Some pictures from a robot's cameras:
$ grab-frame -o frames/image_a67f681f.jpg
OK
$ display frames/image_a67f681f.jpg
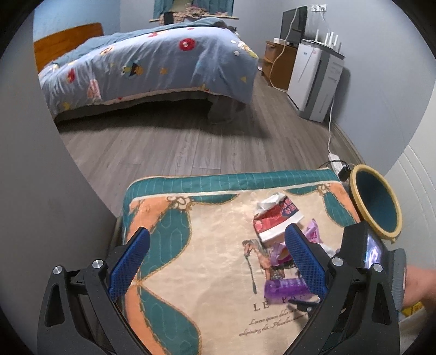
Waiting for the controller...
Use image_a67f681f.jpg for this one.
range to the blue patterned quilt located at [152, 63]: 26 inches.
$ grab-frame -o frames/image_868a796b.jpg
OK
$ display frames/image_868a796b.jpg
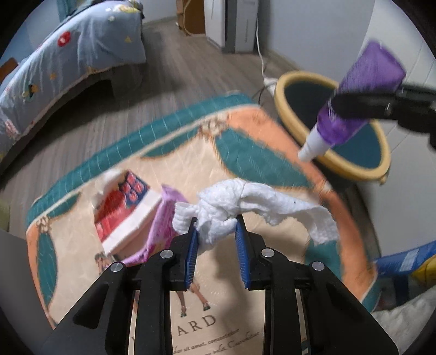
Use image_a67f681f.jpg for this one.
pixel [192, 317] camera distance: 7 inches.
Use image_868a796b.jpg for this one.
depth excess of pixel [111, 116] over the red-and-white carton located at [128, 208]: 17 inches.
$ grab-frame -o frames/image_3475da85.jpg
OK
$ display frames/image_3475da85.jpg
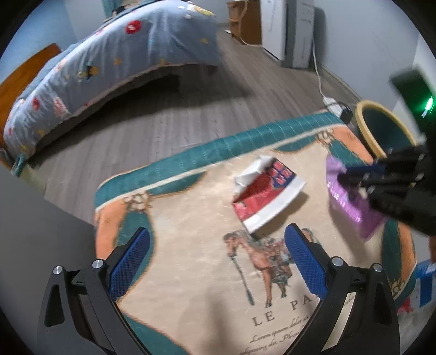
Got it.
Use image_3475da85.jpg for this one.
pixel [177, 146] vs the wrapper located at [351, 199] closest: The wrapper located at [351, 199].
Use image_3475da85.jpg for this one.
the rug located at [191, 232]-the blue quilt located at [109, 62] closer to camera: The rug.
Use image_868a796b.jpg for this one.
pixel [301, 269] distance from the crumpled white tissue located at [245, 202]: 2 inches.
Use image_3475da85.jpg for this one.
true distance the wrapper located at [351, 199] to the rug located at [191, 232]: 8 inches.
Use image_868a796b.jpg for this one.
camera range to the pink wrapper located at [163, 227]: 6 inches.
